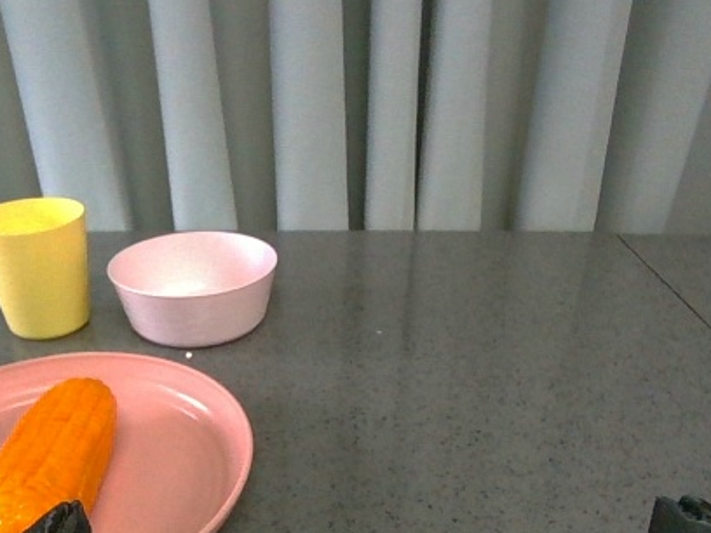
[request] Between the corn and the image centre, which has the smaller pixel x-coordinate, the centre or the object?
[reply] The object.
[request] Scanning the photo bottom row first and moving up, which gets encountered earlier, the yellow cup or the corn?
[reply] The corn.
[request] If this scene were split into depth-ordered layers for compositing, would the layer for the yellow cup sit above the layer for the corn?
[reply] No.
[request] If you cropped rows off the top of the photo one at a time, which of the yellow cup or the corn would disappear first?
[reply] The yellow cup.
